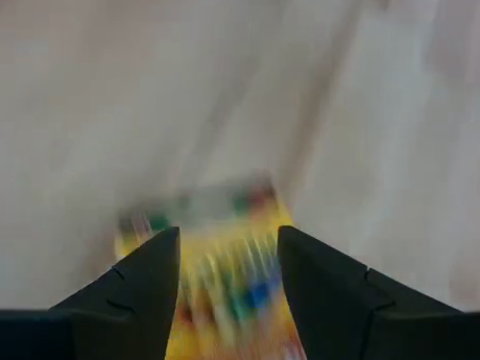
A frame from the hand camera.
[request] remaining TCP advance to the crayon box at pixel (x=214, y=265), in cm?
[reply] 1.1cm forward.
